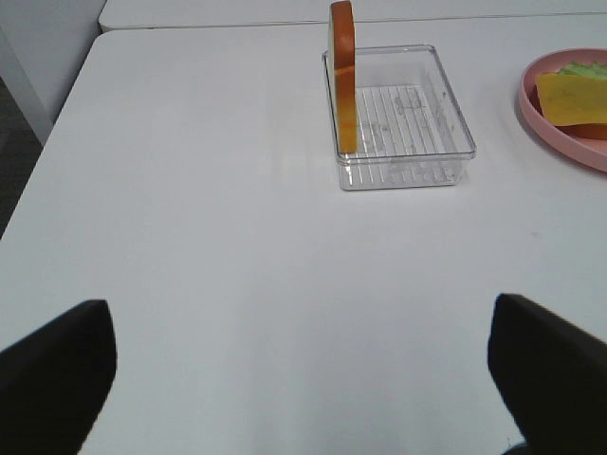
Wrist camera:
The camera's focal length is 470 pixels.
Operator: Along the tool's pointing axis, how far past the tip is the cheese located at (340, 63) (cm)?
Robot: 35.6cm
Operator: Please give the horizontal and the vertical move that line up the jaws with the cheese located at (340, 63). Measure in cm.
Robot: Right 4.1cm, up 4.2cm
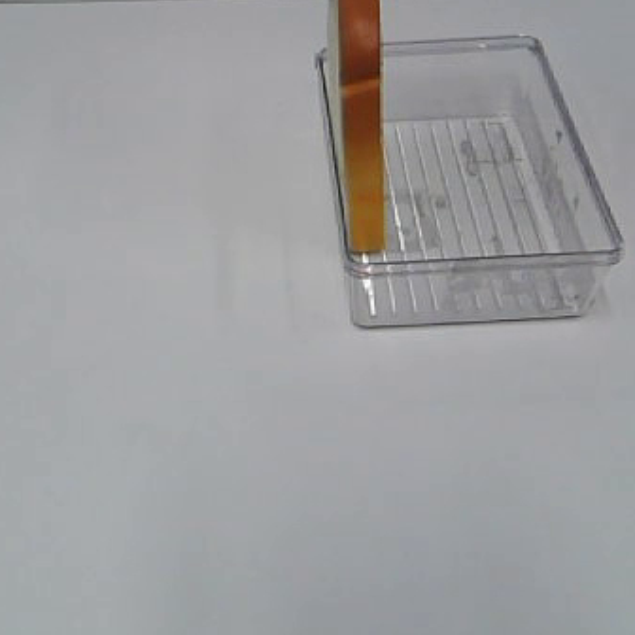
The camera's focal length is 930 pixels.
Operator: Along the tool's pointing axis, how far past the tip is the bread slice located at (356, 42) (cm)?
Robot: 35.7cm
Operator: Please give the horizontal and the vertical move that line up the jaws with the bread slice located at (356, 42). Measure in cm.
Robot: Right 4.3cm, up 5.6cm
